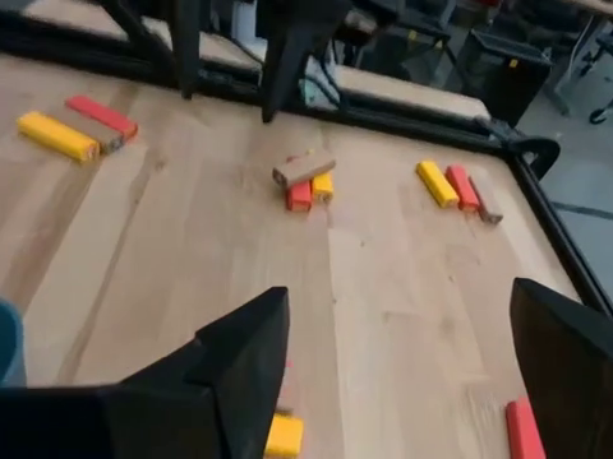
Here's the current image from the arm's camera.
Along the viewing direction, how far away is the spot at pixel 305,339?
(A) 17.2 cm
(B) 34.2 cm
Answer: (B) 34.2 cm
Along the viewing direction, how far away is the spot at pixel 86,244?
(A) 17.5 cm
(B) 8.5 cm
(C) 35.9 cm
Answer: (C) 35.9 cm
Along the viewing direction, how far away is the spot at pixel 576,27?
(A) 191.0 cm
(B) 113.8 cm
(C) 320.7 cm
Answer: (C) 320.7 cm
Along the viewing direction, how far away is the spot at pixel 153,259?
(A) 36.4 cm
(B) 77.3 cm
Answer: (A) 36.4 cm
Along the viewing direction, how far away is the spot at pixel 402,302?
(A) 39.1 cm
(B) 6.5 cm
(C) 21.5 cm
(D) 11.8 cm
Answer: (A) 39.1 cm
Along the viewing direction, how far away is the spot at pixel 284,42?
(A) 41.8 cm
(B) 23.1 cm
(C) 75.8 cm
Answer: (B) 23.1 cm
